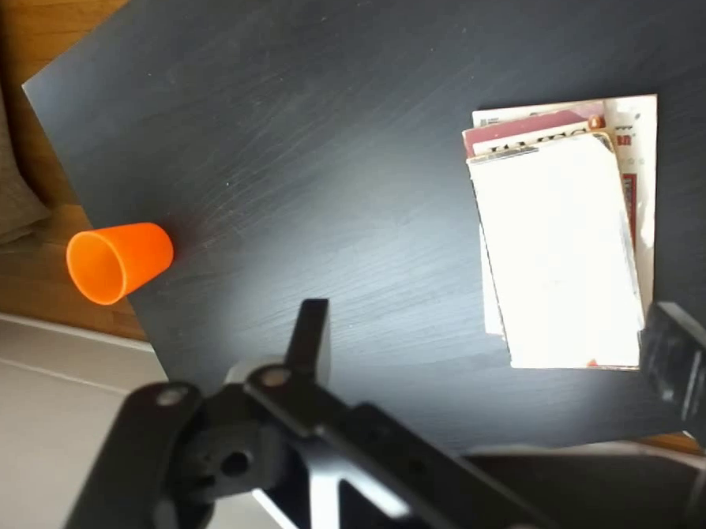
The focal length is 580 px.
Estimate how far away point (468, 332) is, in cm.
53.7
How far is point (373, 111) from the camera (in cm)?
50.8
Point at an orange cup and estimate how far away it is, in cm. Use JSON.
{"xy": [139, 256], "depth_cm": 59.1}
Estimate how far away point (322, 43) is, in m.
0.51
